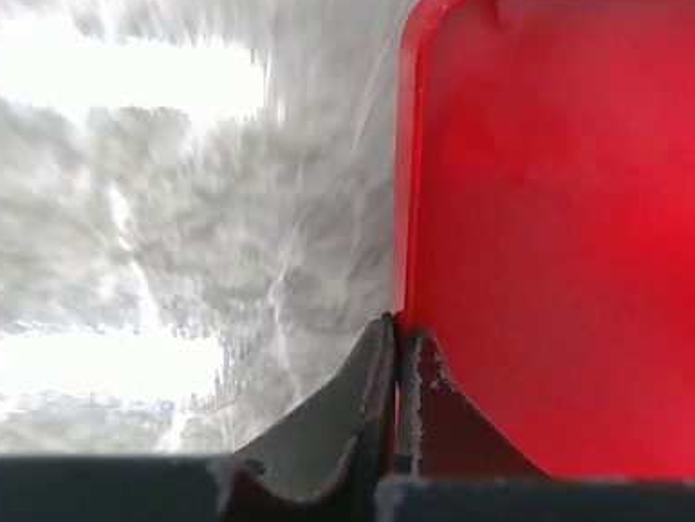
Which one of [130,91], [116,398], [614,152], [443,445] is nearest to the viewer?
[443,445]

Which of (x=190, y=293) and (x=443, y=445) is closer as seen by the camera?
(x=443, y=445)

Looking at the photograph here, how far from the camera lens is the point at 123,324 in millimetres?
204

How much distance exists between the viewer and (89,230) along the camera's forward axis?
197mm

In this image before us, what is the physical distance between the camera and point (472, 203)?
0.550 ft

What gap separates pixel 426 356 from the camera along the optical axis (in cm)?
12.0

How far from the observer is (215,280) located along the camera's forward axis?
203mm

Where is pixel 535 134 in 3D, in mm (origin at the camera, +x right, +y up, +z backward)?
(45, 30, -164)

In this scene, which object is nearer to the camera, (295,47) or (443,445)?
(443,445)

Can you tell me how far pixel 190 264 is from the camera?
0.201 m

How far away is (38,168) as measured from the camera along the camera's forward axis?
0.193 meters

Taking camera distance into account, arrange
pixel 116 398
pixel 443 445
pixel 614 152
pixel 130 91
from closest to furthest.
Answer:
pixel 443 445, pixel 614 152, pixel 130 91, pixel 116 398

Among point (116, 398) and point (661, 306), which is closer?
point (661, 306)

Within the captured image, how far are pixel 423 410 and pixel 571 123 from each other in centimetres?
9.8

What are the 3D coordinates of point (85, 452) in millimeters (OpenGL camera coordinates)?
(-75, -55, -214)

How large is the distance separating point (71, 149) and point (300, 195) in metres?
0.060

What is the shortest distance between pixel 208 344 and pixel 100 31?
0.087m

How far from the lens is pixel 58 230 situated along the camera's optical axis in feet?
0.646

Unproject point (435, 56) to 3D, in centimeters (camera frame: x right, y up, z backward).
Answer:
(2.0, 4.6, -15.7)

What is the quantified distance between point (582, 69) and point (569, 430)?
97 millimetres

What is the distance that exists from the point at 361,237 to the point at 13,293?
0.095 m

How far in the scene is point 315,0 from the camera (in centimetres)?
18.5

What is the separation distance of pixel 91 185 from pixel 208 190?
0.030 m
